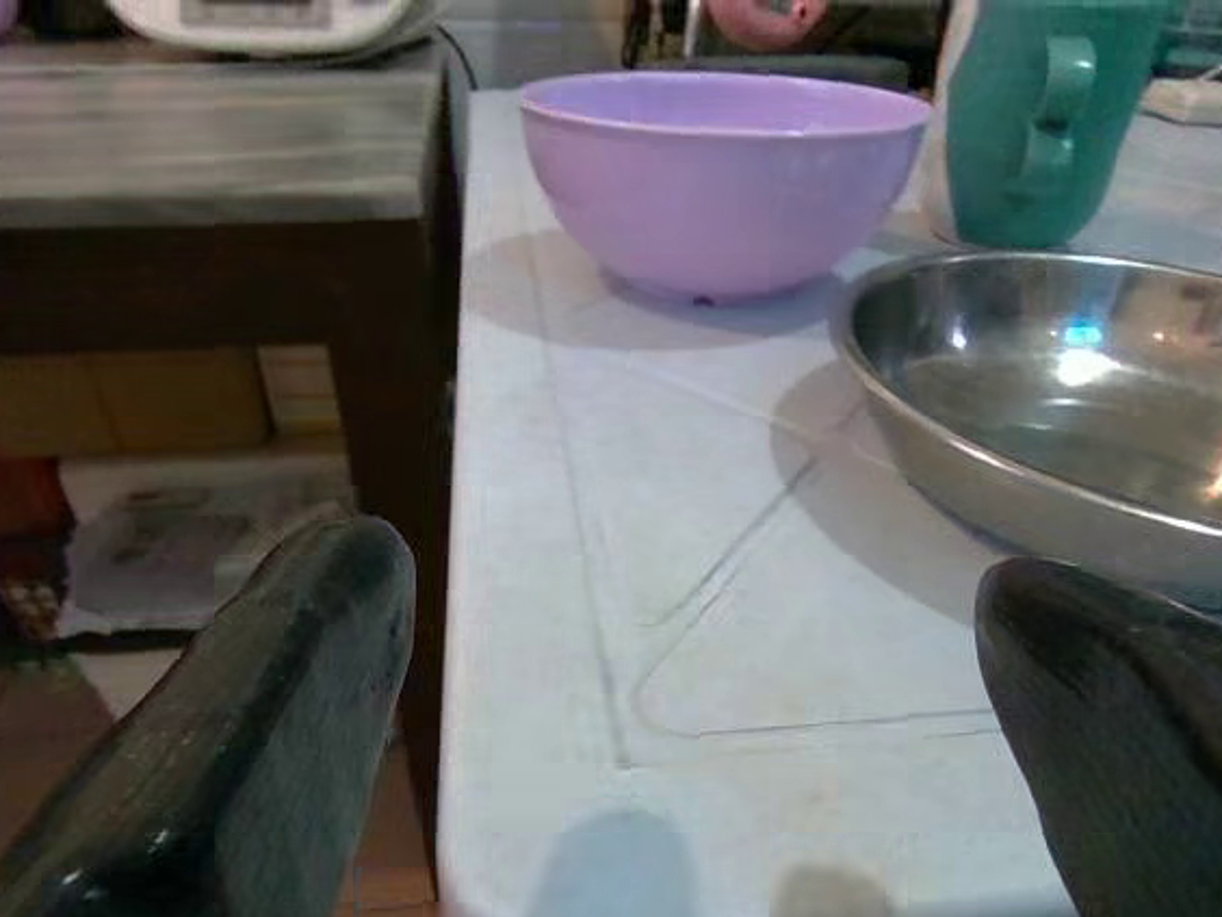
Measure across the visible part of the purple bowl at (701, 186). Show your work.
Real span: about 11.7 cm
Edges: (542, 186), (902, 186)
Span in pixels = 902 - 542 = 360 px
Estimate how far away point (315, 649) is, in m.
0.072
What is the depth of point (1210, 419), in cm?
23.7
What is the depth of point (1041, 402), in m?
0.248
